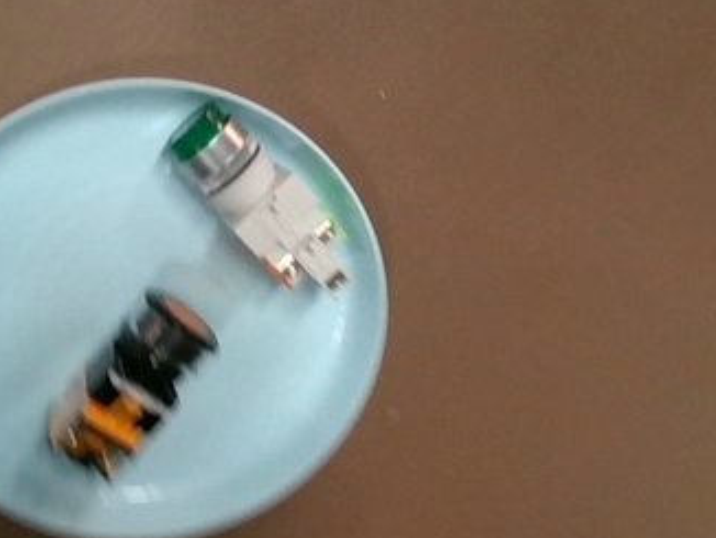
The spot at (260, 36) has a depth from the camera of 31 cm.
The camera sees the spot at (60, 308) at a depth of 32 cm.
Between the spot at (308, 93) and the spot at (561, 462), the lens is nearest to the spot at (308, 93).
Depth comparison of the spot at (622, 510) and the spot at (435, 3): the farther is the spot at (622, 510).
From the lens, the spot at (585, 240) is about 39 cm away.
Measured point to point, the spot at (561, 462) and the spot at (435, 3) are 23 cm apart.
